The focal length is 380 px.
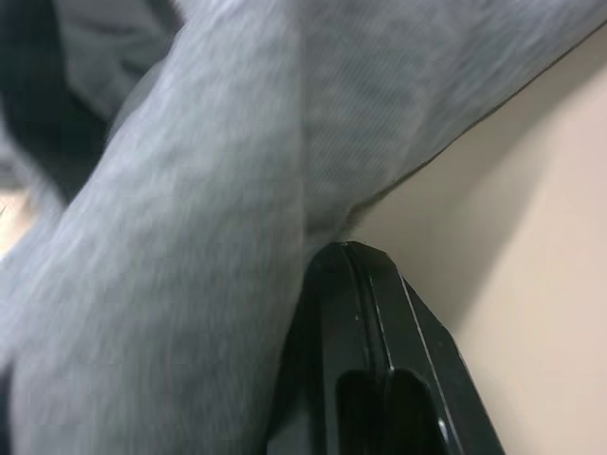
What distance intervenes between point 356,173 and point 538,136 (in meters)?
0.055

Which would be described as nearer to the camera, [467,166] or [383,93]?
[383,93]

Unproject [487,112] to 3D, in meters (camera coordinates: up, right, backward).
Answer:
(0.030, 0.048, -0.096)

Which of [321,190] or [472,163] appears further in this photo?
[472,163]

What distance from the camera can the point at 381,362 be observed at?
57 millimetres

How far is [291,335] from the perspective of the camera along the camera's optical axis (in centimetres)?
6.2

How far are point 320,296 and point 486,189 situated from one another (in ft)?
0.193

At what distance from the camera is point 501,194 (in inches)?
3.70

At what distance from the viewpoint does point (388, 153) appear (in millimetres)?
80

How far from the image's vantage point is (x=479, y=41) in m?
0.082

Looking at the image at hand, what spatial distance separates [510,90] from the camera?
93 mm

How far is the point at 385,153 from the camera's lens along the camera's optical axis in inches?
3.13

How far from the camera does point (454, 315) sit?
0.284ft

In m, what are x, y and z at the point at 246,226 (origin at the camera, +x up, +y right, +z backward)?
(0.000, -0.008, -0.056)

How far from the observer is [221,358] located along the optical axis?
0.054 meters

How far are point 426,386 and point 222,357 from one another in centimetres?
3.0

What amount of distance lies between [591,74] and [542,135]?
20mm

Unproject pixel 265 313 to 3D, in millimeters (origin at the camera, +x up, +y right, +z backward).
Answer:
(-13, -6, -58)

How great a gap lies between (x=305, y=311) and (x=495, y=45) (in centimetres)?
7.4

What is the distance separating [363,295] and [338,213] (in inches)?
0.88
